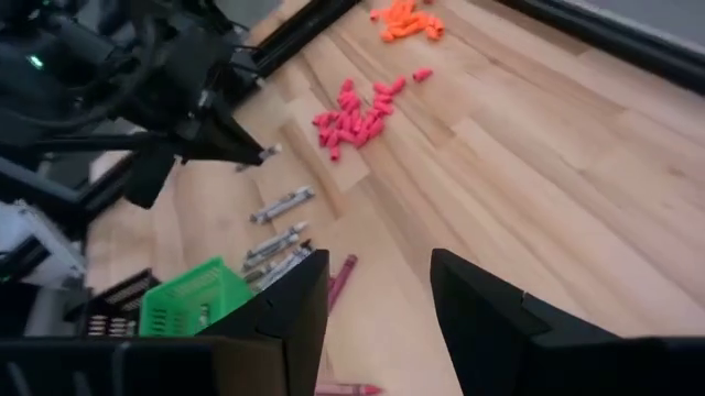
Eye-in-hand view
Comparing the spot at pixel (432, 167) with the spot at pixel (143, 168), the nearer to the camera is the spot at pixel (143, 168).
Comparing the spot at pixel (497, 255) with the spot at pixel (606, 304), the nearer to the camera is the spot at pixel (606, 304).
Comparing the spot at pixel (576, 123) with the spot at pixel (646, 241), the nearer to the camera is the spot at pixel (646, 241).
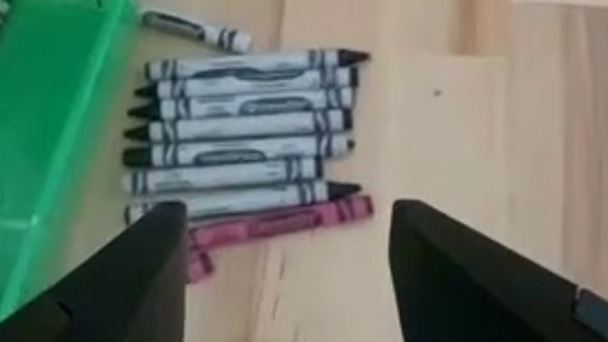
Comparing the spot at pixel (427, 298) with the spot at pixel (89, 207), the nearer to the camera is the spot at pixel (427, 298).
